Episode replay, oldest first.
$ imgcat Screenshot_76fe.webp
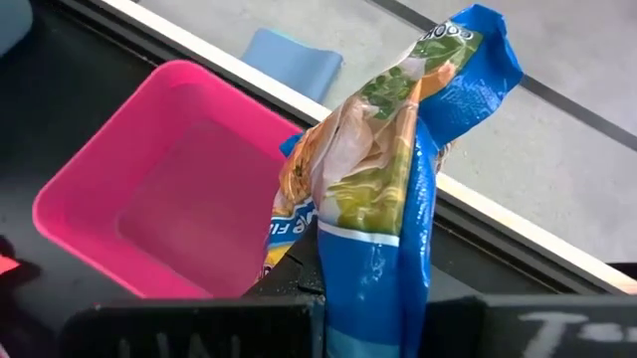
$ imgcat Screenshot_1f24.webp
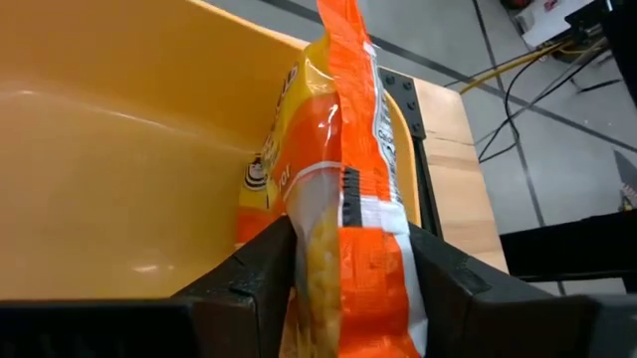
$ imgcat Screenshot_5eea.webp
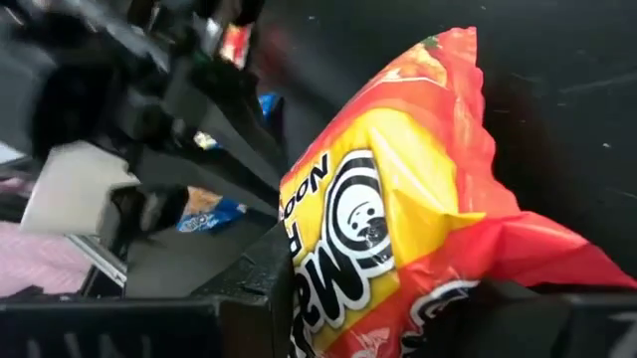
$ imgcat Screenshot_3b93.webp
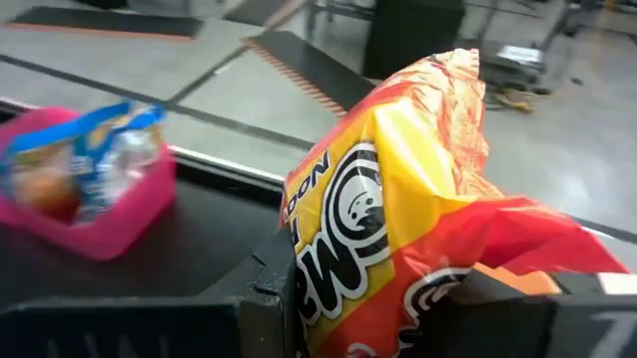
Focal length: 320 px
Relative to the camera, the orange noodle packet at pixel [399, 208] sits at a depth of 7cm.
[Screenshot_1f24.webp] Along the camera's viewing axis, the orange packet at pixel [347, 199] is 8cm out.
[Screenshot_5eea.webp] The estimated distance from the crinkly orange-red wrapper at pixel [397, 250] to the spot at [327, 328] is 3cm.
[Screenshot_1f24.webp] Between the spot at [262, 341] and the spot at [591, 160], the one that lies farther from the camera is the spot at [591, 160].
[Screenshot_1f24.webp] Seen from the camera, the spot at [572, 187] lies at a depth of 218cm.
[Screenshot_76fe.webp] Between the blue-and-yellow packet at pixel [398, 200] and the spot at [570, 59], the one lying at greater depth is the spot at [570, 59].
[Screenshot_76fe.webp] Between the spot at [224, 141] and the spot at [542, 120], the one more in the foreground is the spot at [224, 141].
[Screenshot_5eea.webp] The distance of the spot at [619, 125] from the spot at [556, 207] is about 3cm.
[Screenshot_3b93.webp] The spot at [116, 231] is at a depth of 30cm.
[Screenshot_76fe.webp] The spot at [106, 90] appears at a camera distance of 26cm.
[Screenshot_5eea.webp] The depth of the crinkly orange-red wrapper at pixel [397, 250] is 6cm.
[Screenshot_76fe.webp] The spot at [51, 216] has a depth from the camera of 17cm.
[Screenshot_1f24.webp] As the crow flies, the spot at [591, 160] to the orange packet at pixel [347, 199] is 321cm.
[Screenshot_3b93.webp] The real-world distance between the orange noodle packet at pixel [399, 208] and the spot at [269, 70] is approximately 257cm.
